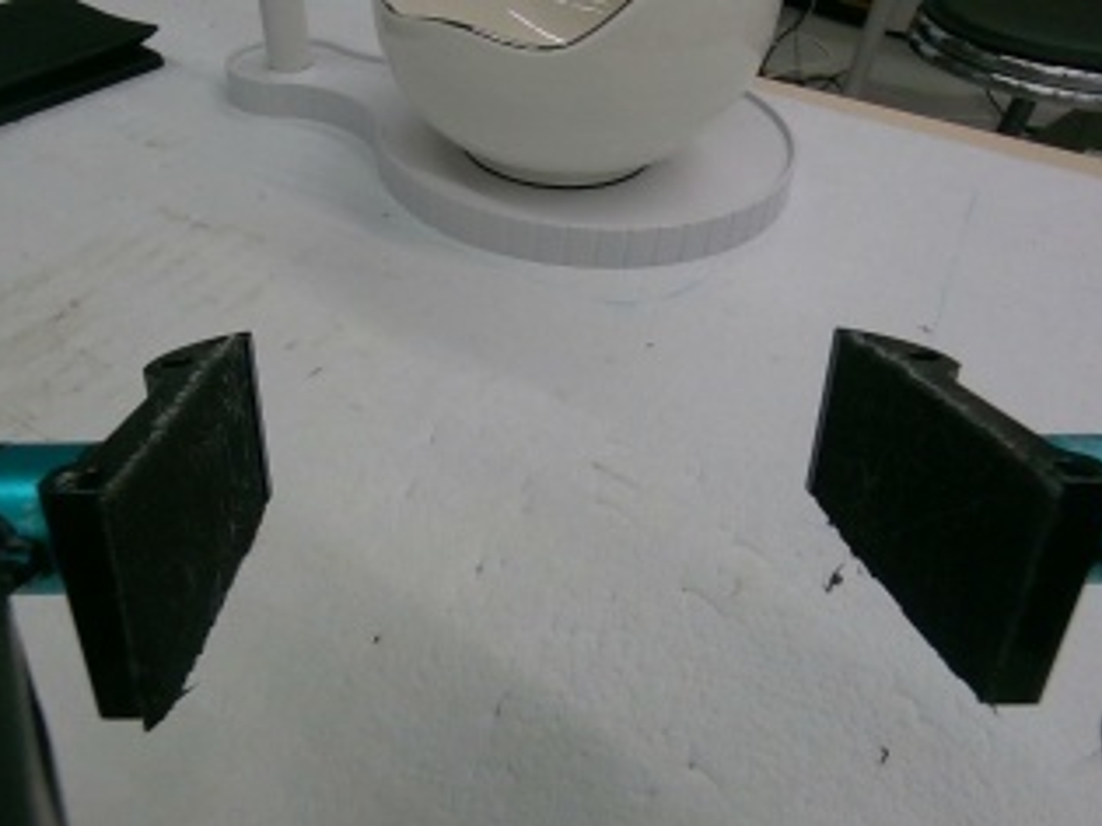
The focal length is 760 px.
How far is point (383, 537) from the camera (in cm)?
17.5
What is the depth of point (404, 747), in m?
0.141
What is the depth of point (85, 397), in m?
0.208
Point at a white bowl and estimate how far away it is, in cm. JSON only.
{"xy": [568, 89], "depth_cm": 22.0}
